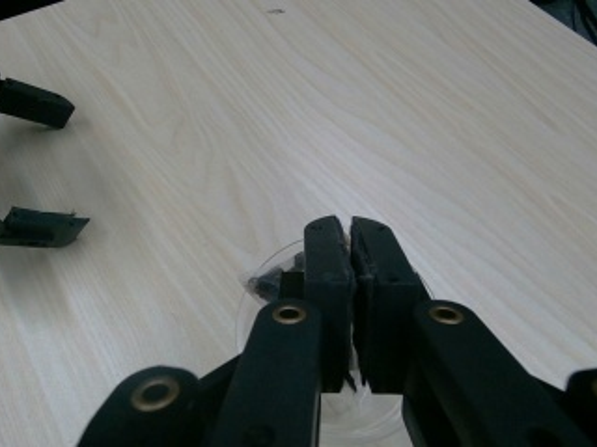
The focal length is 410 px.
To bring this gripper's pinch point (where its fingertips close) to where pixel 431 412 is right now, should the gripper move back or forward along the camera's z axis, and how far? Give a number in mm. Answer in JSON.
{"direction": "back", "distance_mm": 45}

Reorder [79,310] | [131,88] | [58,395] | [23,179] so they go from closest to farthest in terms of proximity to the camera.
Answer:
[58,395] → [79,310] → [23,179] → [131,88]

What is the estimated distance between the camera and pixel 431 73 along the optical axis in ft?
1.08

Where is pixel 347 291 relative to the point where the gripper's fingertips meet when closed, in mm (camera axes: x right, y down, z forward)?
(-2, 7, -34)

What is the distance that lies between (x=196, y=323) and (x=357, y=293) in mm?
164

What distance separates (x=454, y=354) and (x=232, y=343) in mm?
180

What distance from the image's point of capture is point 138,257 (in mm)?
247

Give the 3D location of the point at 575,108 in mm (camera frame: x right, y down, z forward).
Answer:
(222, -92, 316)

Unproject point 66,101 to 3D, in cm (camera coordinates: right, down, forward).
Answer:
(-15.8, -8.3, 27.8)

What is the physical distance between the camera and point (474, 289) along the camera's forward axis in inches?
9.51

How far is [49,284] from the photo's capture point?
0.777 feet

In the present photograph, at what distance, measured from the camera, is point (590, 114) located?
31.4cm

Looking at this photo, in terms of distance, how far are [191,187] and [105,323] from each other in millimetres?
98

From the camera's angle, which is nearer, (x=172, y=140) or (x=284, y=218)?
(x=284, y=218)

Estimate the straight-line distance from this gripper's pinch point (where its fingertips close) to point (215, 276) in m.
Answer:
0.15

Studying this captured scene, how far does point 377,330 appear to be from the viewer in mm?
78

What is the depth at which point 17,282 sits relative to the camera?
237mm

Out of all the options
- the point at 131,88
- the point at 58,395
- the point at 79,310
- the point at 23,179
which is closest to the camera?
the point at 58,395

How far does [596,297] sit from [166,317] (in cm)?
25.6

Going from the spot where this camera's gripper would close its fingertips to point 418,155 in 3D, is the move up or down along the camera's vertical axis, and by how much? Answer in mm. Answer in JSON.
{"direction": "up", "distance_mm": 55}

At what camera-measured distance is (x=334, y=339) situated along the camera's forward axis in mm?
78

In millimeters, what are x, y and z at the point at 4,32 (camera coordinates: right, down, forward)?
(-241, -157, 337)

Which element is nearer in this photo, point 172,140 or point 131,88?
point 172,140

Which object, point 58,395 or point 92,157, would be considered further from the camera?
point 92,157

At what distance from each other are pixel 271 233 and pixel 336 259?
0.17 metres

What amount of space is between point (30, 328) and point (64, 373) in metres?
0.03

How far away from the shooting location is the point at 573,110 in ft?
1.03
